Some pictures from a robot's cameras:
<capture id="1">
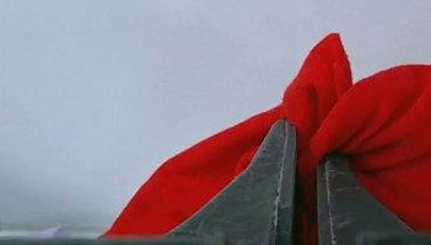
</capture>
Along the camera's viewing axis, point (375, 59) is 532 mm out.
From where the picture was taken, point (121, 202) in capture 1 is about 912 mm away.
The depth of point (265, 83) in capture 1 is 611 mm.
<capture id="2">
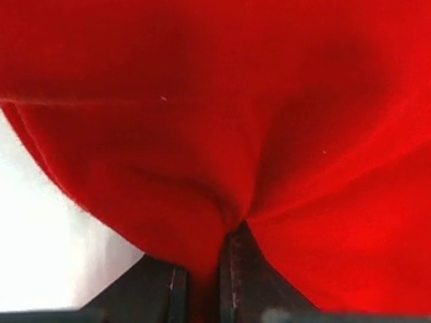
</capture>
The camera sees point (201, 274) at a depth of 106 mm.
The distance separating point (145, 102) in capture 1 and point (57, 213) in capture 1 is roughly 401 mm.
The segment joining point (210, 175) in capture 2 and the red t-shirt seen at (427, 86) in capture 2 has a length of 55 mm.
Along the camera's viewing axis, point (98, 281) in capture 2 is 166 mm out.
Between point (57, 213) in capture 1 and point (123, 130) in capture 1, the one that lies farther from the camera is point (57, 213) in capture 1.
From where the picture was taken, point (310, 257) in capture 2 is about 143 mm away.
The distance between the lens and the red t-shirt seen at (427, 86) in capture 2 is 125 mm.
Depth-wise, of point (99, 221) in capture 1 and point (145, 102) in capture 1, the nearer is point (145, 102) in capture 1.
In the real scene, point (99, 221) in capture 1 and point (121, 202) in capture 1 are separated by 96 mm, point to point.
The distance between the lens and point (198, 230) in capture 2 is 113 mm.
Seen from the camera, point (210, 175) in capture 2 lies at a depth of 116 mm.
